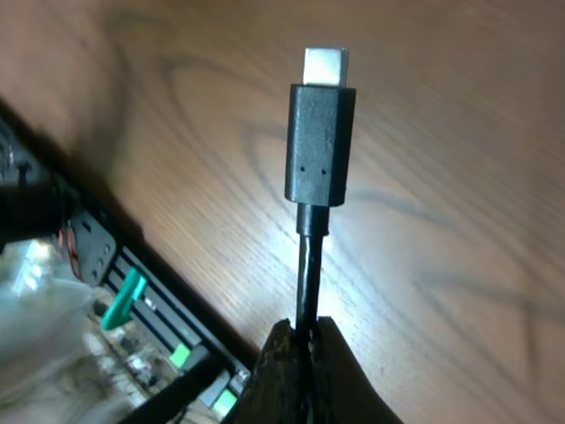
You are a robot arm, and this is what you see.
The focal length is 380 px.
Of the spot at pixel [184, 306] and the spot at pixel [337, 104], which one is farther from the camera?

the spot at pixel [184, 306]

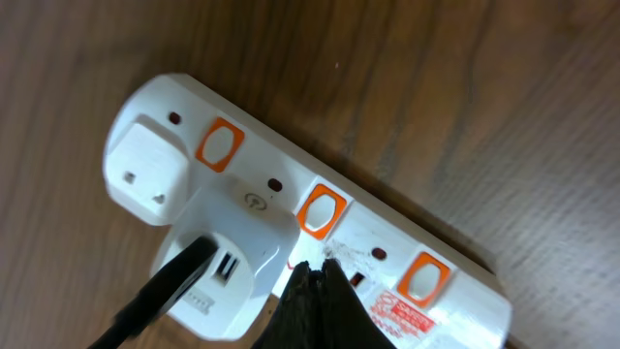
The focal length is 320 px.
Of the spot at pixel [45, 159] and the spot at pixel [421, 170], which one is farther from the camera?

the spot at pixel [45, 159]

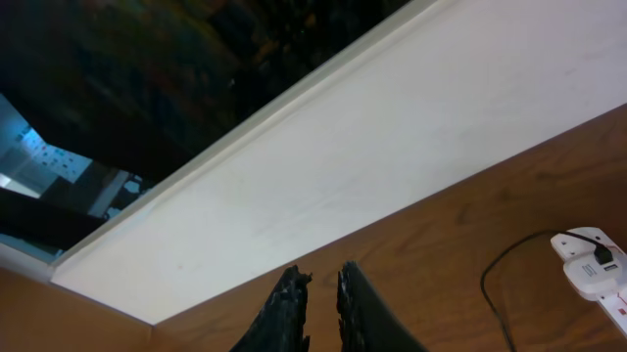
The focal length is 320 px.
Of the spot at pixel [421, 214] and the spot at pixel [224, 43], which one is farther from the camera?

the spot at pixel [224, 43]

